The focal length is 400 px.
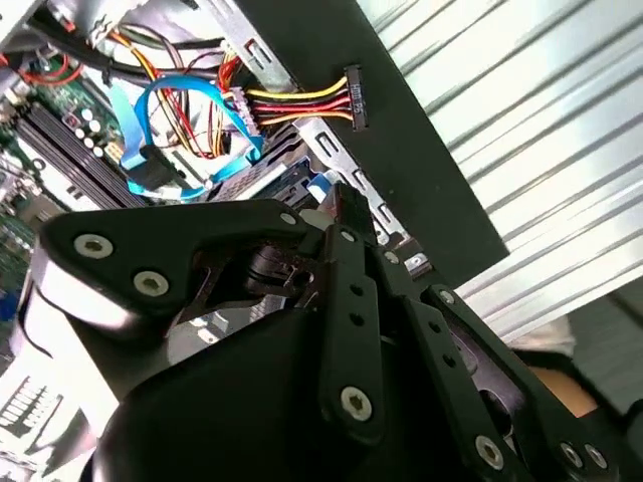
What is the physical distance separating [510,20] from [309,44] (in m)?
0.24

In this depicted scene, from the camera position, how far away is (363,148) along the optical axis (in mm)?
177

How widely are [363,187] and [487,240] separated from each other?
0.231ft

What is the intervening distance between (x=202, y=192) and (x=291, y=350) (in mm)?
237

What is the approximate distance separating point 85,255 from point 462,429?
73 millimetres

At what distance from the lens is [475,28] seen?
311 mm

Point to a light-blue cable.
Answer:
[132, 123]

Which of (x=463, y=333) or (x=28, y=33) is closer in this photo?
(x=463, y=333)

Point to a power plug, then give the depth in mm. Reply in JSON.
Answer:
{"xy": [353, 97], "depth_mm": 152}

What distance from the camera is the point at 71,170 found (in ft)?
1.10

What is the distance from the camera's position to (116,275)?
0.226ft

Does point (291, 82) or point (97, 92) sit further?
point (97, 92)

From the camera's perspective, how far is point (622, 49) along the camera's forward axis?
0.32 m

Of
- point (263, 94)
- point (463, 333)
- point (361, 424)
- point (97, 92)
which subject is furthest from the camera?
point (97, 92)

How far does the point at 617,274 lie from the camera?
425 millimetres

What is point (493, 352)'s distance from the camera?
106mm

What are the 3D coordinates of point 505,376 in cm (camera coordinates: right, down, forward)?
(4.7, 3.5, 10.1)

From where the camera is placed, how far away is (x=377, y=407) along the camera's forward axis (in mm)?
66

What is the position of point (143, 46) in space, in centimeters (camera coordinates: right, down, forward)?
(-13.6, -14.8, 30.2)
